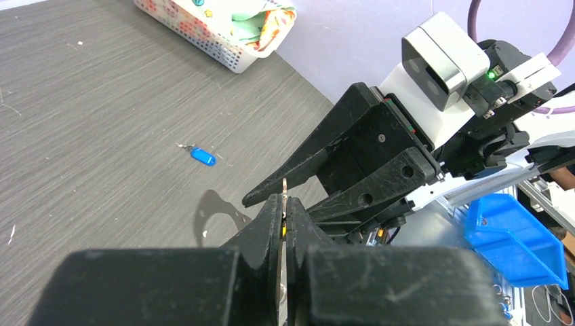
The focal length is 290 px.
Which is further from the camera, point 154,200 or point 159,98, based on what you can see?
point 159,98

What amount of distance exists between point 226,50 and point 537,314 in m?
2.91

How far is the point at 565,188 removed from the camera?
118.4 cm

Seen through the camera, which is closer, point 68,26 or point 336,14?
point 68,26

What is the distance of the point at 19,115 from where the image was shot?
17.00 inches

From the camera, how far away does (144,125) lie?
0.52 meters

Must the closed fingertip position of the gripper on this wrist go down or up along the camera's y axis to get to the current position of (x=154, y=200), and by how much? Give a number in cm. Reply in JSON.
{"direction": "down", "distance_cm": 3.8}

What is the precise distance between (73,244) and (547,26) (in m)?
0.88

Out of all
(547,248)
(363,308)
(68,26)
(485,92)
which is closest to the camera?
(363,308)

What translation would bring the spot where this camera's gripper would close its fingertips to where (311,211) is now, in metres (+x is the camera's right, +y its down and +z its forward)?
(0.019, 0.014, 0.052)

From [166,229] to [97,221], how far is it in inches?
3.70

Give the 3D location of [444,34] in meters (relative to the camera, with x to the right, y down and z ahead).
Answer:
(0.085, -0.070, 0.158)

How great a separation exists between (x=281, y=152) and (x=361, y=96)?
0.46 metres

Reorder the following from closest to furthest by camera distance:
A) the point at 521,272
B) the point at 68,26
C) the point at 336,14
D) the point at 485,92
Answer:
1. the point at 485,92
2. the point at 68,26
3. the point at 336,14
4. the point at 521,272

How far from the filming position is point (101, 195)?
433mm

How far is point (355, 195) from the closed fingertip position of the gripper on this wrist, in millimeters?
66

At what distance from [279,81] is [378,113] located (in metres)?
0.59

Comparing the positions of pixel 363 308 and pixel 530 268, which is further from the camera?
pixel 530 268

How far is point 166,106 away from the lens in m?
0.56

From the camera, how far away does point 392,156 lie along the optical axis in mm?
198

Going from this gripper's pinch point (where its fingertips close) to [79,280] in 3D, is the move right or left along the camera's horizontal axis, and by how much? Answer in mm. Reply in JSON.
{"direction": "left", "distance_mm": 21}

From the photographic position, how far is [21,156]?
409 millimetres

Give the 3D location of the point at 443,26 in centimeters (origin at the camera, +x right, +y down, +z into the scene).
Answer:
(8.6, -7.6, 15.9)

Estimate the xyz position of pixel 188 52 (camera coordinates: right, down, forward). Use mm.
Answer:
(-222, -251, 653)

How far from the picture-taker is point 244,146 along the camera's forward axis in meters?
0.60

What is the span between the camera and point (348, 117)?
7.82 inches

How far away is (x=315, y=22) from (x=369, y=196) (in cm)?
67.0
